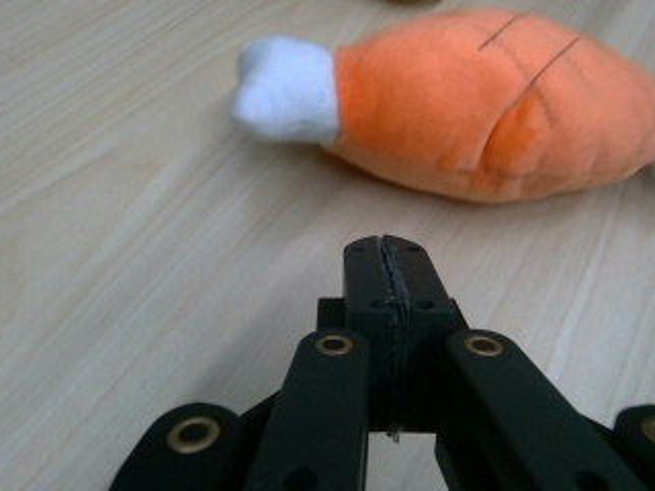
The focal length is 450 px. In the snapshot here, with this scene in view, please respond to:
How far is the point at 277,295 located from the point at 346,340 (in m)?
0.080

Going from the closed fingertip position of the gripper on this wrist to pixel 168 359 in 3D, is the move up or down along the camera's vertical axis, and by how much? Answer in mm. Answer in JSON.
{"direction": "down", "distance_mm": 28}

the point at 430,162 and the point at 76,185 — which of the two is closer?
the point at 430,162

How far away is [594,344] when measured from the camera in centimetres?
15.2

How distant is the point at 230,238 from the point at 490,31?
11.2cm

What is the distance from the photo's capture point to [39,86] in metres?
0.186

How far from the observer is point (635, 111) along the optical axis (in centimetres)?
14.4

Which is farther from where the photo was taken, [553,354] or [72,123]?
[72,123]

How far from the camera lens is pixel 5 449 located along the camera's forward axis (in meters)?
0.126

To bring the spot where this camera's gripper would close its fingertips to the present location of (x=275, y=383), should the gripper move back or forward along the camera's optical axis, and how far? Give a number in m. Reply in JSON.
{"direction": "forward", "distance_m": 0.026}

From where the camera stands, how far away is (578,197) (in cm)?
18.1

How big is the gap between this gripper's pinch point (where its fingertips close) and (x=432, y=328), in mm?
36

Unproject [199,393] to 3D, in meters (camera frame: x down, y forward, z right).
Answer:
(0.045, 0.136, -0.039)

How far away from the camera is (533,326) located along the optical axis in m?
0.154

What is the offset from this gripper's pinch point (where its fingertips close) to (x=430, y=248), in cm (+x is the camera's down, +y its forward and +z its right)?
(-0.6, 5.1, 2.5)

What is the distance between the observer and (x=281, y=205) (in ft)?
0.551

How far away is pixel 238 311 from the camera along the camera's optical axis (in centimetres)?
14.8

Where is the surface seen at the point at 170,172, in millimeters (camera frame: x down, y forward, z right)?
(-28, 171, -60)

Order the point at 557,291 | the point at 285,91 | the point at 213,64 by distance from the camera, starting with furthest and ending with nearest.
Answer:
the point at 213,64
the point at 557,291
the point at 285,91

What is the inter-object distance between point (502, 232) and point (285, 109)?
9.4 centimetres

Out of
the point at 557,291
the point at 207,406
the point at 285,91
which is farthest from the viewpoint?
the point at 557,291

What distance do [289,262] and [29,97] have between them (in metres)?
0.129

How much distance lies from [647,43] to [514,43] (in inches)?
5.93

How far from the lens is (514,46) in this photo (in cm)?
14.0

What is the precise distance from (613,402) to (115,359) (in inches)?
6.34

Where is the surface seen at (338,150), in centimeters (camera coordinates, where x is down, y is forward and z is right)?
(-3.3, 15.7, 0.4)
